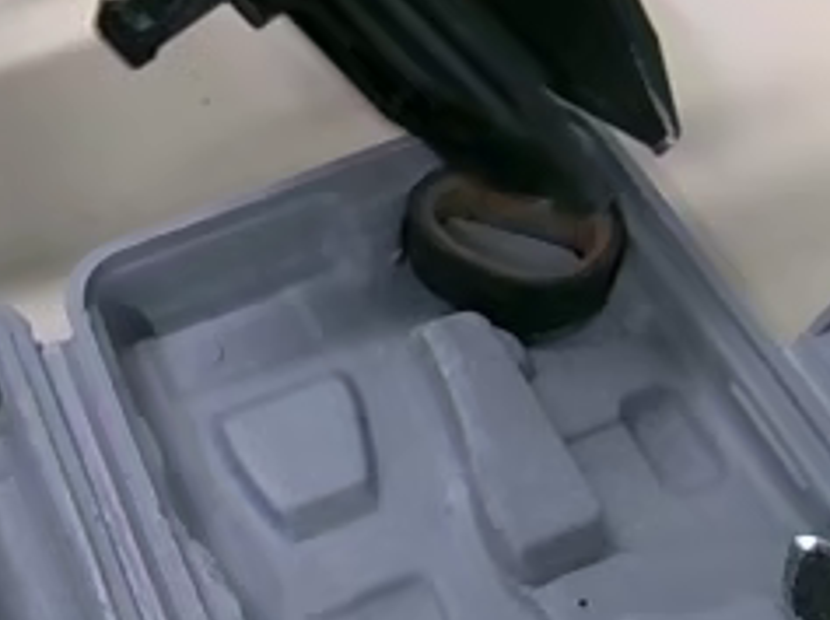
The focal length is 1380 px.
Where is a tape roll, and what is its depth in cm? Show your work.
Position in the image: (509, 285)
Edge pixels: (402, 233), (610, 283)
Span in the image = √((610 - 402)² + (283 - 233)²) = 214 px
Physical span ≈ 4.3 cm
Depth = focal length · physical span / span in the image = 1380 · 4.3 / 214 = 27.7 cm
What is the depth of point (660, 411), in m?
0.26
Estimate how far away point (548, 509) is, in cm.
24.9
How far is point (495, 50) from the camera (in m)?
0.25
